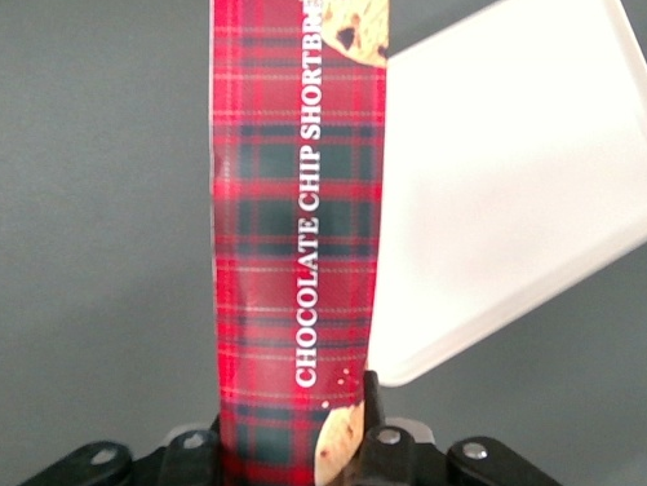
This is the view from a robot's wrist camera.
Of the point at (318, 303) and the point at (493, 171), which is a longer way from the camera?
The point at (493, 171).

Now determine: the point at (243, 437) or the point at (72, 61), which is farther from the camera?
The point at (72, 61).

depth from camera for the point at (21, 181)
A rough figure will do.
~417 mm.

